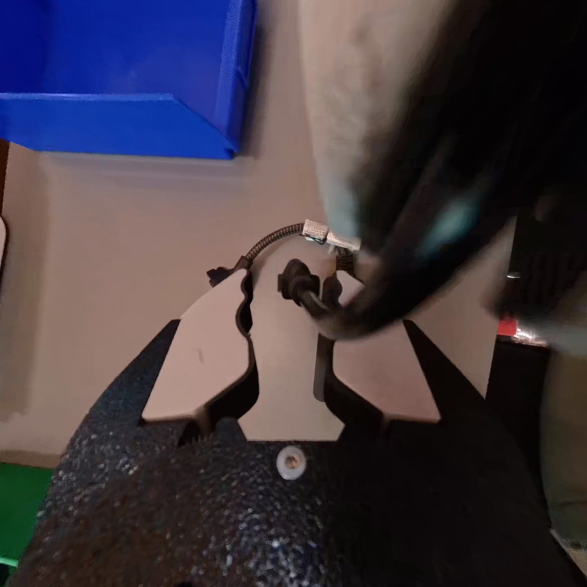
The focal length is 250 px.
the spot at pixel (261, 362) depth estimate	263 mm.
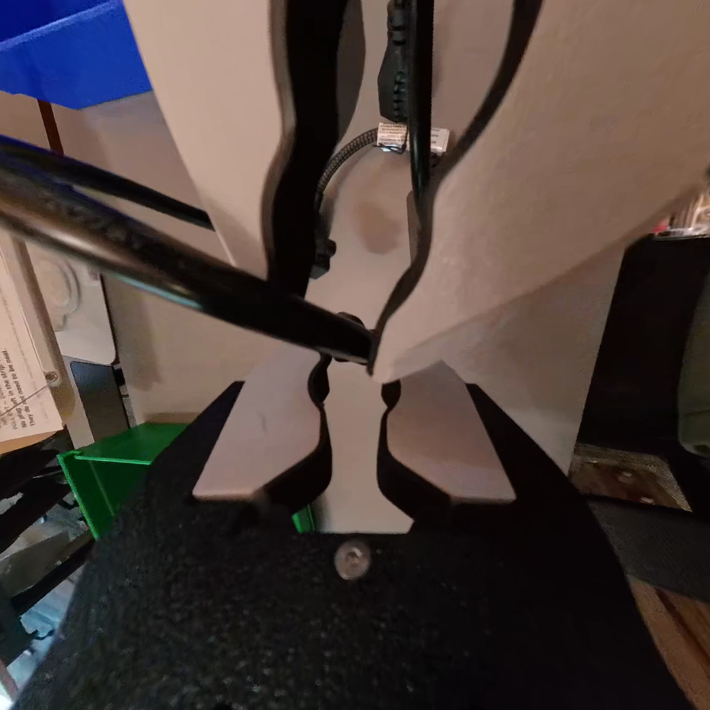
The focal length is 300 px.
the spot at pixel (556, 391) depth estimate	271 mm.
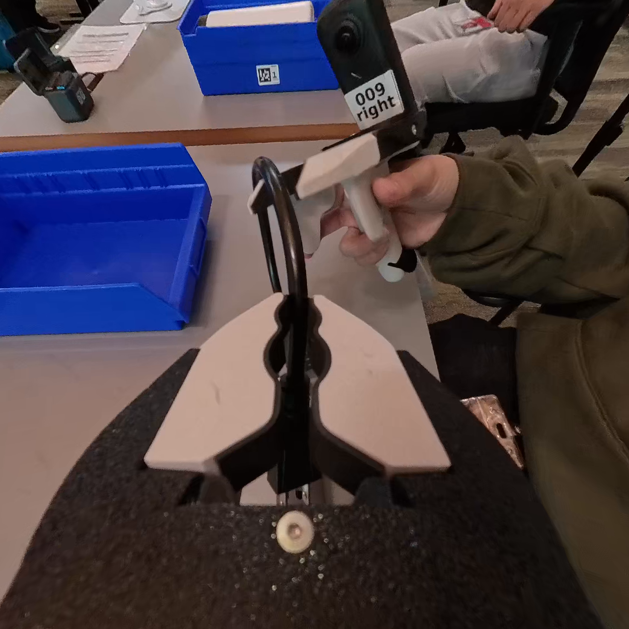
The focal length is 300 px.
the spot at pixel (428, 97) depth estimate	940 mm.
